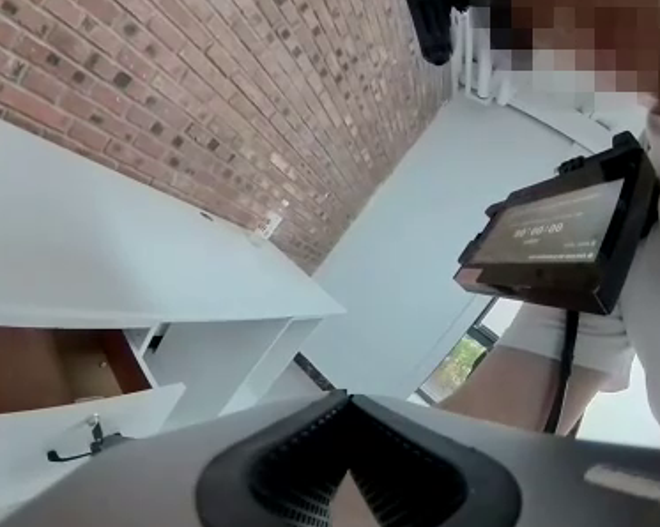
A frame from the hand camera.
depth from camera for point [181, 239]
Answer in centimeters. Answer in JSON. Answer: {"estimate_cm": 51.7}
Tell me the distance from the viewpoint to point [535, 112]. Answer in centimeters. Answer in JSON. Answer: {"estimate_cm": 164.3}
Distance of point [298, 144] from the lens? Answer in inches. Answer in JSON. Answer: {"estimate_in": 44.3}
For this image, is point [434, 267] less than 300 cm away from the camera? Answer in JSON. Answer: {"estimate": true}
